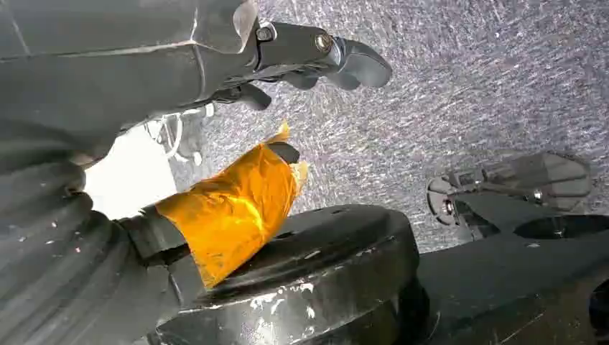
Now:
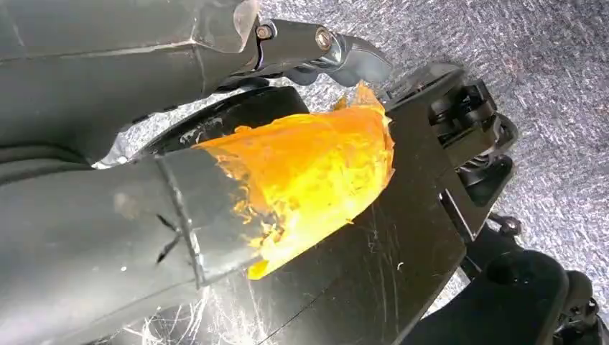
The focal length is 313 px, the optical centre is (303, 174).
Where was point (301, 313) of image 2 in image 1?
out of view
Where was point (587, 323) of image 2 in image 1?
out of view
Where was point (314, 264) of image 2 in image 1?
out of view
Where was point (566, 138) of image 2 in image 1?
out of view
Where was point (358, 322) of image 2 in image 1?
out of view
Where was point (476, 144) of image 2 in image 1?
out of view
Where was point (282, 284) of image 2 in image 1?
out of view
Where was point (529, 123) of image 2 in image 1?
out of view
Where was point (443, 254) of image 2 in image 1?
out of view
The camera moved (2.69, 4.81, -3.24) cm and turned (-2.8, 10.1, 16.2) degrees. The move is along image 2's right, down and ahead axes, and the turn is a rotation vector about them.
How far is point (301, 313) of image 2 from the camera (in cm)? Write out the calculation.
In image 1: out of view, so can't triangulate
Estimated depth ≈ 11.8 cm
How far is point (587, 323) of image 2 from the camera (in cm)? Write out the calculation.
In image 1: out of view, so can't triangulate
Estimated depth ≈ 19.6 cm
